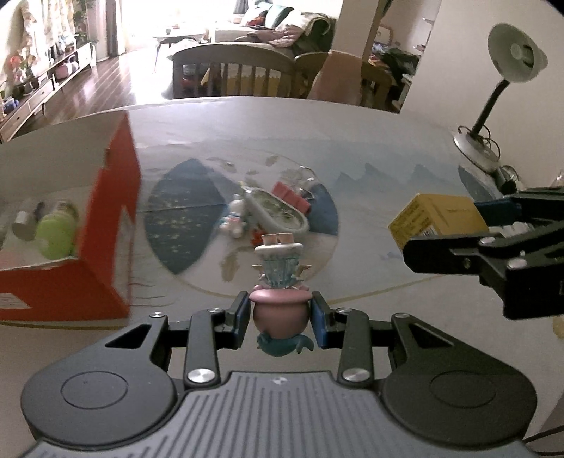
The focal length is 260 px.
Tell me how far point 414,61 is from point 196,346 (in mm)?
3837

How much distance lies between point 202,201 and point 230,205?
0.153 ft

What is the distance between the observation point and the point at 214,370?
0.06 meters

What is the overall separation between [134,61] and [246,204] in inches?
162.89

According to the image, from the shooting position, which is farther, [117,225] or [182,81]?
[182,81]

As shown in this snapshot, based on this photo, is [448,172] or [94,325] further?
[448,172]

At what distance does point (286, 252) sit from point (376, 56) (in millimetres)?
3742

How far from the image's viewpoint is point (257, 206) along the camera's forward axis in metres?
0.28

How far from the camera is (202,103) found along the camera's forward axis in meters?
0.48

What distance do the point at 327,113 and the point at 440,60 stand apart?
0.83m

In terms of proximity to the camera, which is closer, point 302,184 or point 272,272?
point 272,272

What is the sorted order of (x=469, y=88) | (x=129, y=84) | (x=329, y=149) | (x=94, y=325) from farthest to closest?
(x=129, y=84), (x=469, y=88), (x=329, y=149), (x=94, y=325)

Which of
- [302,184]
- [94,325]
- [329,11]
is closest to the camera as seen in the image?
[94,325]

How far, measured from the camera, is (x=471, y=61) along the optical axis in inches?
25.94

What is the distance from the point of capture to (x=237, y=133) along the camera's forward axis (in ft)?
1.39

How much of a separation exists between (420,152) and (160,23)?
4738 mm

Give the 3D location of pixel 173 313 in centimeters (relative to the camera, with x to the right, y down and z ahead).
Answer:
(-10.0, 7.4, 22.8)

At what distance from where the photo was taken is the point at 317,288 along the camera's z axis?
0.27 meters

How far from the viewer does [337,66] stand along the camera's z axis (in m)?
0.89

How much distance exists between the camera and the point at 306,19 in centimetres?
150.9

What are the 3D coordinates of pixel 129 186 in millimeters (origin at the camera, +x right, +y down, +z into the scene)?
(-175, -57, 270)

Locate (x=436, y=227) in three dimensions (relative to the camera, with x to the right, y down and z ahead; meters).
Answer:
(0.078, -0.004, 0.114)

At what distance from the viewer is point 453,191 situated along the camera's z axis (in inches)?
17.24
